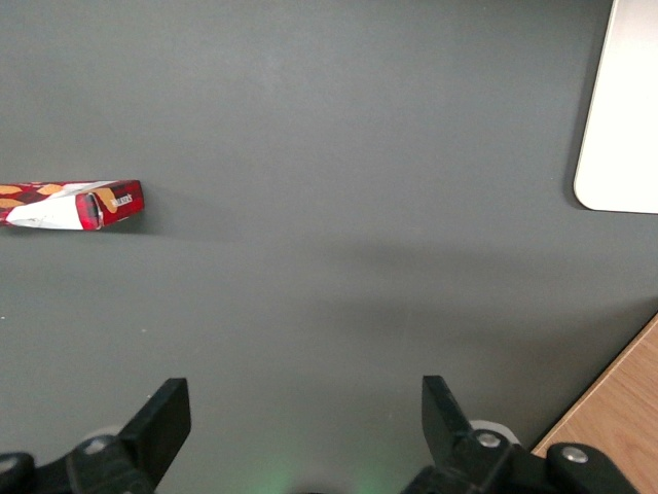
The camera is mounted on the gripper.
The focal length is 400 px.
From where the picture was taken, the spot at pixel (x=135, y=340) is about 591 millimetres away.
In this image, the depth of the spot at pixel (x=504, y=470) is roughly 93 millimetres.
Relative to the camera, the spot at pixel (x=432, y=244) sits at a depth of 536 millimetres.
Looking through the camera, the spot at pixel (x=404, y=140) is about 500 millimetres away.
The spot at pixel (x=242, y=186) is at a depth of 523 millimetres.
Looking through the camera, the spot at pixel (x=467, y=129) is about 494 millimetres away.
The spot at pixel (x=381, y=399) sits 606 millimetres from the camera.
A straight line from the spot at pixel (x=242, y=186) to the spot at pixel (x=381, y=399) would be 375 millimetres long.
